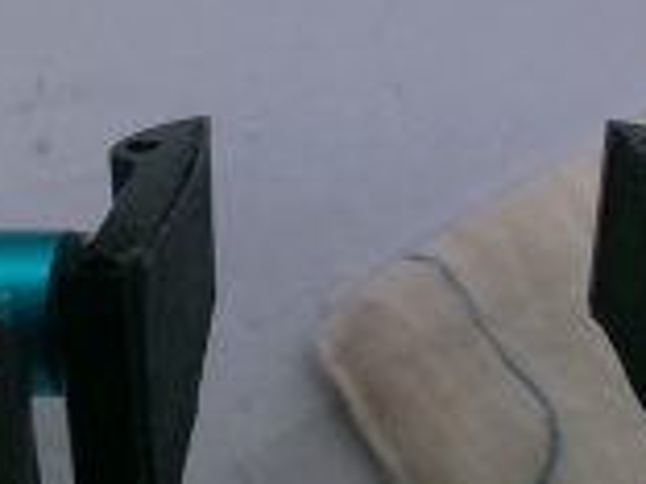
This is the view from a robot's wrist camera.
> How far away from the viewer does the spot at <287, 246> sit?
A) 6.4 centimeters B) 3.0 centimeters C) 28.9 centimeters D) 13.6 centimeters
D
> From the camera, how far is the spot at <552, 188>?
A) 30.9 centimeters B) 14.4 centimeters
B
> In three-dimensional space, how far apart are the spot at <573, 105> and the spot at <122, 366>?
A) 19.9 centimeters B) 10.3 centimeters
B
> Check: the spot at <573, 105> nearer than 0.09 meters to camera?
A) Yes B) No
B
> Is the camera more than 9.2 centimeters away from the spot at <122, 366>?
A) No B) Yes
A
